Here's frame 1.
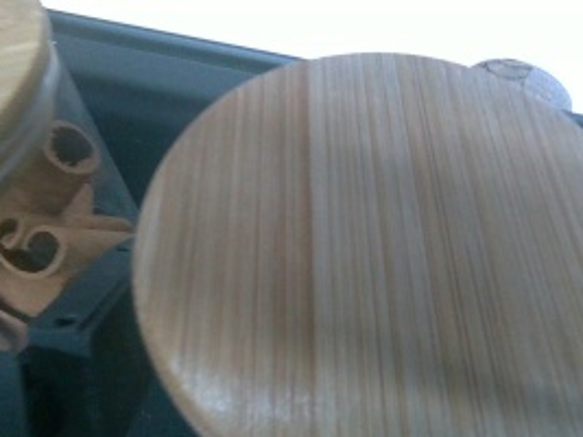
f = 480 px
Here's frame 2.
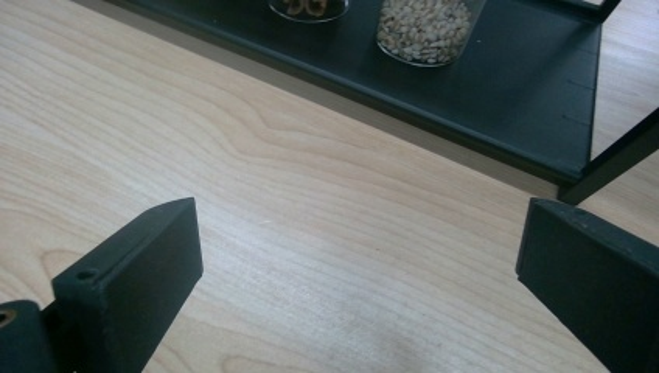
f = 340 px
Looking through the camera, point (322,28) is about 24.4 centimeters away.
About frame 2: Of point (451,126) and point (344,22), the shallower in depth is point (451,126).
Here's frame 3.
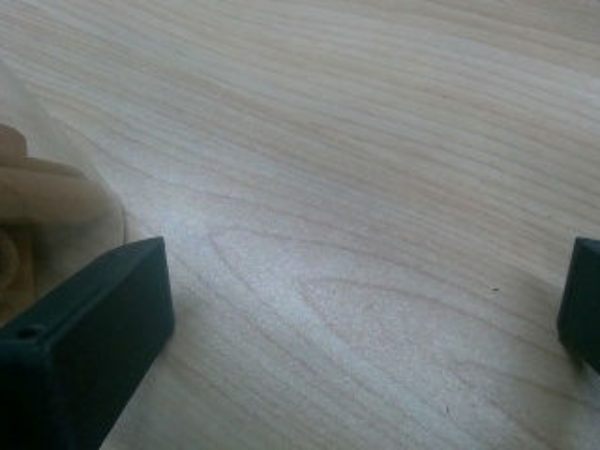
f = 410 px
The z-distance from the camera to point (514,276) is 9.8 centimeters.
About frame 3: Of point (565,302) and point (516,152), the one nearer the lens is point (565,302).
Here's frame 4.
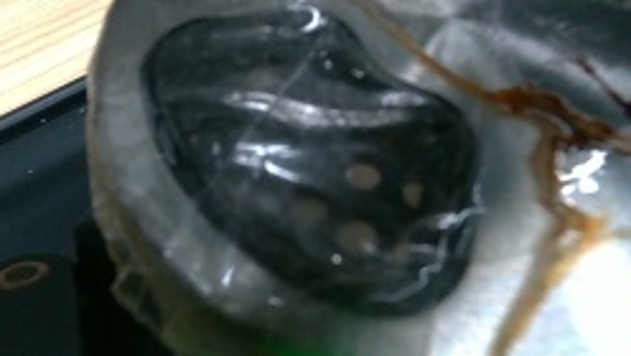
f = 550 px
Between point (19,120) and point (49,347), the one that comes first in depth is point (49,347).
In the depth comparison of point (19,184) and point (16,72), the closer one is point (19,184).
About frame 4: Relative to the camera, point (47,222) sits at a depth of 18.0 centimeters.
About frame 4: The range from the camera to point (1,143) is 19.4 centimeters.
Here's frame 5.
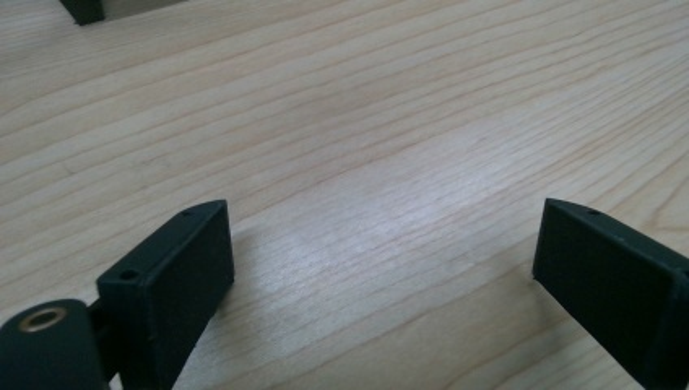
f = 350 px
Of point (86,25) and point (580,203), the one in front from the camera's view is point (580,203).
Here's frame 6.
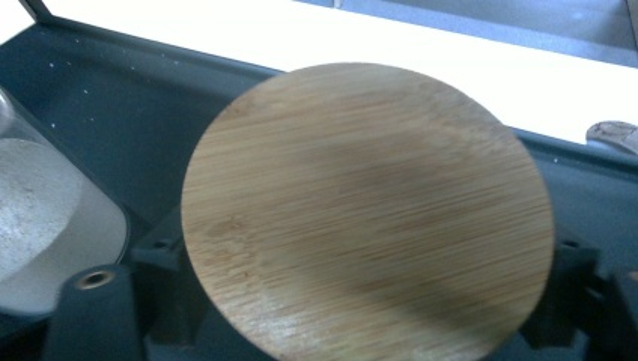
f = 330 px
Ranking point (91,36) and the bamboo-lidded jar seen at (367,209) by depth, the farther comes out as point (91,36).
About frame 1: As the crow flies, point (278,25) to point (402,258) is 21.0 centimeters.
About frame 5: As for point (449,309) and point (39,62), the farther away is point (39,62).
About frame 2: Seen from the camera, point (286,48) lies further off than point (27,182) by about 5.4 centimeters.
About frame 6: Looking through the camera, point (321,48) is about 24.7 centimeters away.
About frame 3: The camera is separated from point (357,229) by 10.7 centimeters.
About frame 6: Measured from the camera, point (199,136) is 18.2 centimeters away.
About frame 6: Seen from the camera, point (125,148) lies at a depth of 17.8 centimeters.
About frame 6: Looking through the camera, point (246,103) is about 6.5 centimeters away.
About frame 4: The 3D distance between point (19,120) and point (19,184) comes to 2.4 centimeters.
